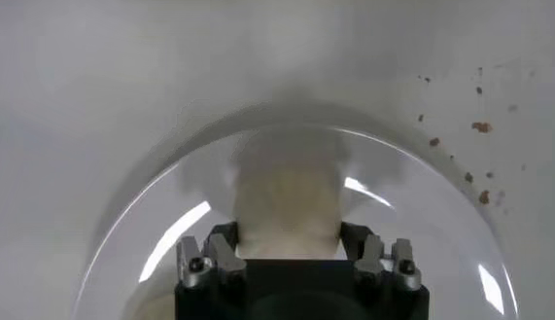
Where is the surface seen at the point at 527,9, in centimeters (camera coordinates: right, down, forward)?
(20.6, -12.4, 25.9)

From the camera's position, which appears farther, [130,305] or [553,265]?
[553,265]

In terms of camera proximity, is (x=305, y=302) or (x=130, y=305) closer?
(x=305, y=302)

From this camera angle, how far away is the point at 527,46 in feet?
0.852

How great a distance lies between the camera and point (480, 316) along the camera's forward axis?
0.249m

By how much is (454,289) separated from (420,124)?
5.17 inches

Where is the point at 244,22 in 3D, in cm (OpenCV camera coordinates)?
(-2.6, -10.8, 24.7)

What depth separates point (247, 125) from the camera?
0.247 metres

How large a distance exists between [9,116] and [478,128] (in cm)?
36.8

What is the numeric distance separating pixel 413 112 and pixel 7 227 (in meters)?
0.325

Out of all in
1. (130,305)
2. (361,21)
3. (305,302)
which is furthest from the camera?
(361,21)

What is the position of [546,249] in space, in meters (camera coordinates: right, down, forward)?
(0.220, 0.073, 0.261)

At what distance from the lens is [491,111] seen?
0.258m

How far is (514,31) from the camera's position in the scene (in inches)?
10.20

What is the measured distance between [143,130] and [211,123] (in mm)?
52

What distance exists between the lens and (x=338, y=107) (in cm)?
25.2

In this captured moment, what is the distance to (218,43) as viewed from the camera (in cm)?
24.6

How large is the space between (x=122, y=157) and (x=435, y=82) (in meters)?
0.254

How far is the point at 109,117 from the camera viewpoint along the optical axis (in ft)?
0.792

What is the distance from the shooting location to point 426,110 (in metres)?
0.256

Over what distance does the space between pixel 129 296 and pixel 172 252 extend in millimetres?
42

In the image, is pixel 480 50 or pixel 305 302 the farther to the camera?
pixel 480 50

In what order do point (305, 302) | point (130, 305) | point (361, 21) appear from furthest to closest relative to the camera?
point (361, 21)
point (130, 305)
point (305, 302)
